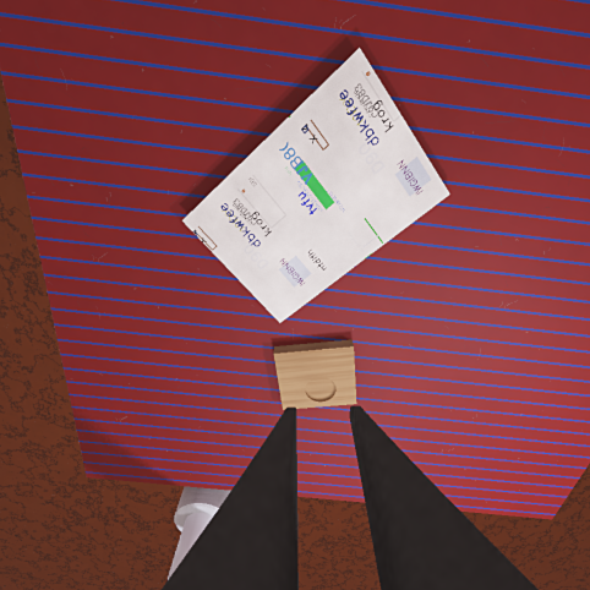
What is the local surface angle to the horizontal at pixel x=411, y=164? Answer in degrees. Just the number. 0
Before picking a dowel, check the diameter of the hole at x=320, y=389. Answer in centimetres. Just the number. 3.9
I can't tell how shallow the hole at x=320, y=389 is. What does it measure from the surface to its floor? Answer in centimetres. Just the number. 0.4
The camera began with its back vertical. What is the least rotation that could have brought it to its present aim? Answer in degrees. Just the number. 68
